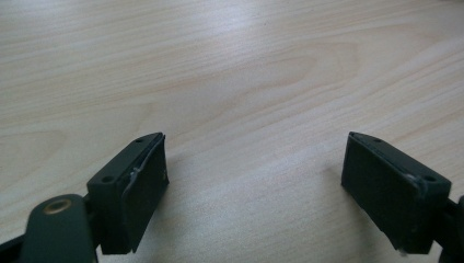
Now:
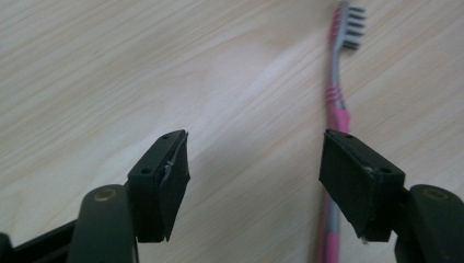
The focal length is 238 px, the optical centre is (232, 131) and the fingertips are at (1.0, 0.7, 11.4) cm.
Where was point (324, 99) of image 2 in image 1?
out of view
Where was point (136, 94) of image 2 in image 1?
[286, 49]
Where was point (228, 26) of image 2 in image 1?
[379, 18]
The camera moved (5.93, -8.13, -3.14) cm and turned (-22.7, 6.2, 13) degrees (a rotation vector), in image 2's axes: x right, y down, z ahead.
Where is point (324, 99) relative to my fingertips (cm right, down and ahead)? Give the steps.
Same point in image 1: out of view, so can't triangulate
Depth by eye ~ 14.7 cm
Right of the camera = (x - centre x) * depth / focal length = (324 - 232) * 14.7 / 238 = 5.7 cm
Down from the camera = (y - centre y) * depth / focal length = (99 - 131) * 14.7 / 238 = -2.0 cm
Offset = (right, down, depth) - fingertips = (5.7, -2.0, 14.7) - (1.0, 0.7, 11.4) = (4.7, -2.7, 3.3) cm
Is that point where the fingertips would close? no
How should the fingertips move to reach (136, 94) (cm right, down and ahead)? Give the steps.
Same point in image 1: (286, 49)
Lens distortion: small
Corrected for the turn = (286, 49) rotated by (22.7, -6.2, -13) degrees = (233, -89)
Parallax in y = -89 - 94 = -183 px
Pixels from centre = -89 - 131 = -220 px
Depth = (focal length * move down - pixels from centre * move ahead) / parallax = (238 * (-8.13) - (-220) * (-3.14)) / (-183) = (-1934.94 - 690.8) / (-183) = -2625.74 / (-183) = 14.3 cm
Right of the camera = (x - centre x) * depth / focal length = (136 - 232) * 14.3 / 238 = -5.8 cm
Down from the camera = (y - centre y) * depth / focal length = (94 - 131) * 14.3 / 238 = -2.2 cm
Offset = (right, down, depth) - fingertips = (-5.8, -2.2, 14.3) - (1.0, 0.7, 11.4) = (-6.8, -2.9, 2.9) cm
Is that point where the fingertips would close? no
